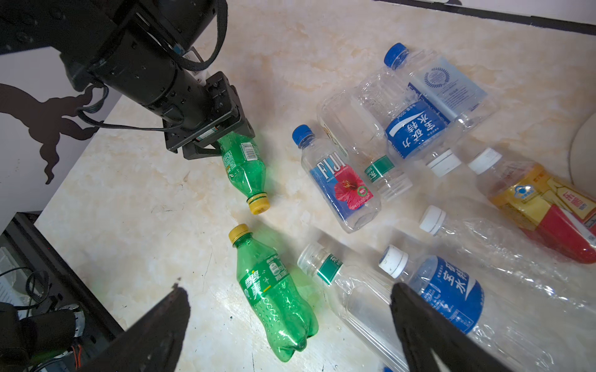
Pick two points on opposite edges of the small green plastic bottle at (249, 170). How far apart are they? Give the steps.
True size ≈ 5.5 cm
Opposite edges: (229, 179), (264, 165)
Apparent size = √((264 − 229)² + (179 − 165)²) = 38 px
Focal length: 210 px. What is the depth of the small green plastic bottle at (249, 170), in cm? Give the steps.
Distance = focal length × true size ÷ apparent size = 210 × 5.5 ÷ 38 = 30.4 cm
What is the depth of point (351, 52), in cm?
38.5
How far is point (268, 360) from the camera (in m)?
0.281
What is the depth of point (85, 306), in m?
0.359
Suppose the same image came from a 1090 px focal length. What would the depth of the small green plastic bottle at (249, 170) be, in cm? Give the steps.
Distance = focal length × true size ÷ apparent size = 1090 × 5.5 ÷ 38 = 157.8 cm
